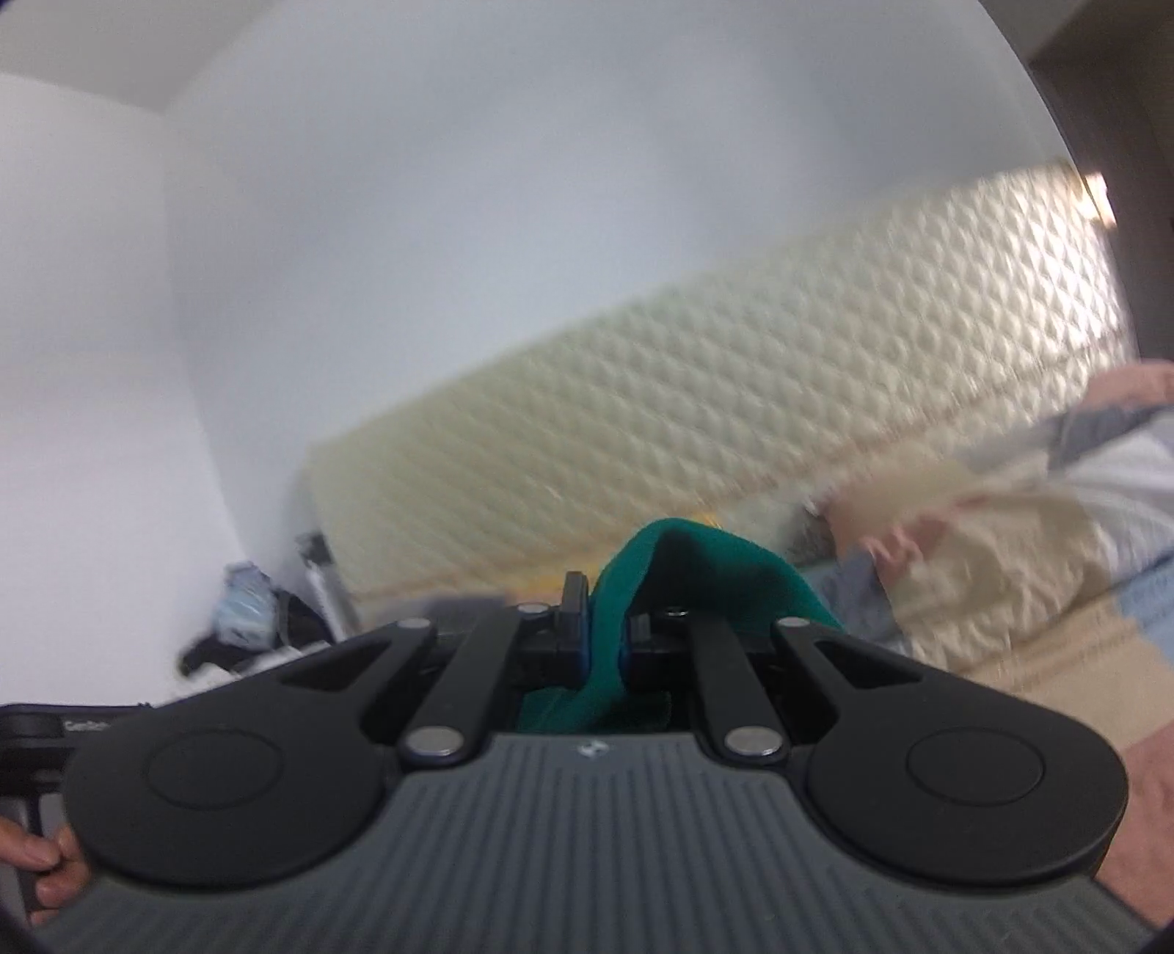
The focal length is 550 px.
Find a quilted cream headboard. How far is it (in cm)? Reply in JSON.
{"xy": [963, 312], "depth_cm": 75.6}
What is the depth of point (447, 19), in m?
1.02
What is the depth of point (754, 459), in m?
0.88
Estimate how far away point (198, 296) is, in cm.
129.5
